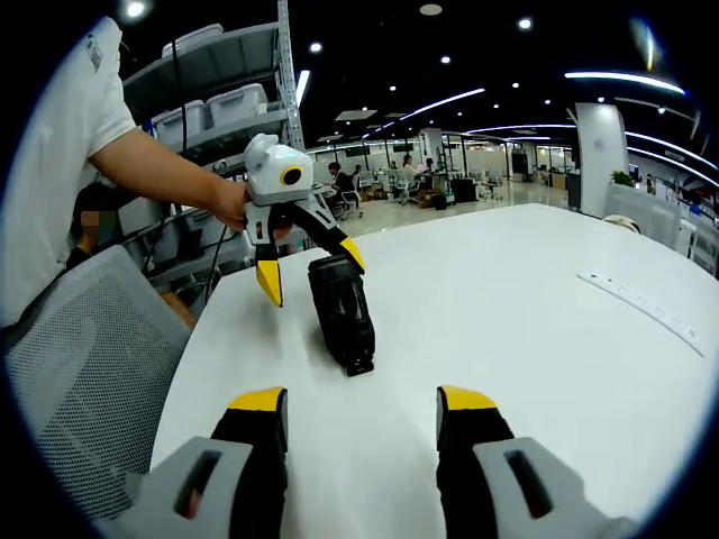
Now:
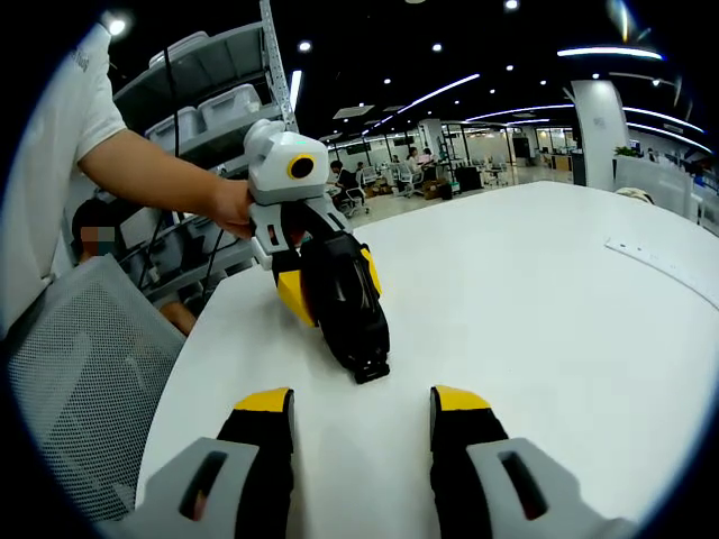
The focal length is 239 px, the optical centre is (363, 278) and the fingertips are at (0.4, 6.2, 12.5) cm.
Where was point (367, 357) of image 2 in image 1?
[356, 355]
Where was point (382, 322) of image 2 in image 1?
[370, 329]
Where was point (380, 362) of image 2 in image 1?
[367, 360]
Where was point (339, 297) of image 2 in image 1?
[340, 310]
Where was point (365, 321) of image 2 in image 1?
[357, 328]
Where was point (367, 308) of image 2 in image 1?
[360, 318]
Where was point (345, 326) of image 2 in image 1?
[342, 331]
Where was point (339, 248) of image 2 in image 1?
[341, 271]
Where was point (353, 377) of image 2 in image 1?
[345, 371]
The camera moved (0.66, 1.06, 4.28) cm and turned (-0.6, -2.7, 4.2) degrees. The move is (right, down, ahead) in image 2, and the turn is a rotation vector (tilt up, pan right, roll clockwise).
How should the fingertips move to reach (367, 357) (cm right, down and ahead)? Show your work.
Same point in image 1: (356, 355)
Lens distortion: small
Corrected for the turn = (356, 355) rotated by (0.6, 2.7, -4.2) degrees = (373, 352)
Disparity in x = 373 - 367 = 6 px, too small to triangulate
Depth by eye ≈ 15.0 cm
Right of the camera ≈ 0.2 cm
Down from the camera ≈ 5.2 cm
Offset = (right, down, depth) - fingertips = (0.2, 5.2, 15.0) - (0.4, 6.2, 12.5) = (-0.2, -1.0, 2.5) cm
Between the fingers? no
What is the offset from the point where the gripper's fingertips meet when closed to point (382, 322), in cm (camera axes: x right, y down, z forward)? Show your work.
Same point in image 1: (370, 329)
Lens distortion: small
Corrected for the turn = (370, 329) rotated by (0.6, 2.7, -4.2) degrees = (385, 325)
Disparity in x = 385 - 382 = 3 px, too small to triangulate
Depth by eye ≈ 15.5 cm
Right of the camera = (x - centre x) * depth / focal length = (382 - 363) * 15.5 / 239 = 1.2 cm
Down from the camera = (y - centre y) * depth / focal length = (322 - 278) * 15.5 / 239 = 2.9 cm
Offset = (right, down, depth) - fingertips = (1.2, 2.9, 15.5) - (0.4, 6.2, 12.5) = (0.8, -3.3, 3.0) cm
Between the fingers? no
